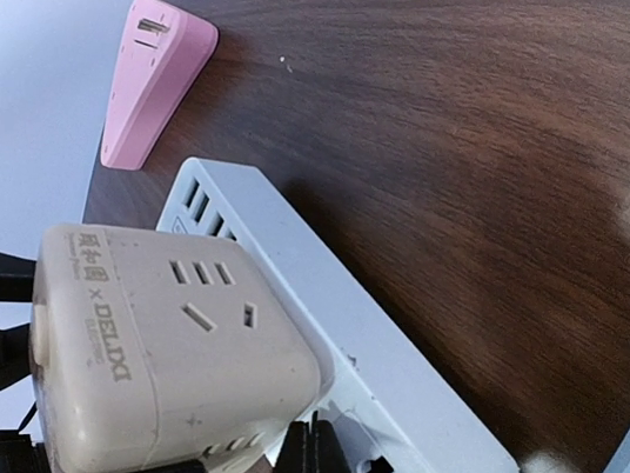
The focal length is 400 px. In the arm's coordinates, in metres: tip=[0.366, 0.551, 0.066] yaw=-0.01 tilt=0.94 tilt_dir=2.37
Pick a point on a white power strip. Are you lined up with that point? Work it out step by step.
White power strip: pixel (396, 415)
Where the gripper would land if lowered straight down: (308, 439)
Gap right in the image ≈ 0.021 m
Gap up in the image ≈ 0.008 m
Image right, in the arm's axes = (cos(yaw), sin(yaw)) = (cos(-0.01), sin(-0.01)) = (1.000, -0.010)
Image up, in the arm's axes = (-sin(yaw), cos(yaw)) = (0.010, 1.000)
Move = gap right * image right + gap up * image up = 0.021 * (1.000, -0.010) + 0.008 * (0.010, 1.000) = (0.021, 0.008) m
New position = tip + move = (0.366, 0.551) + (0.021, 0.008) = (0.387, 0.559) m
Length of the move = sqrt(0.021^2 + 0.008^2) = 0.022 m
Lined up (within 0.02 m)? 0.022 >= 0.02, so no
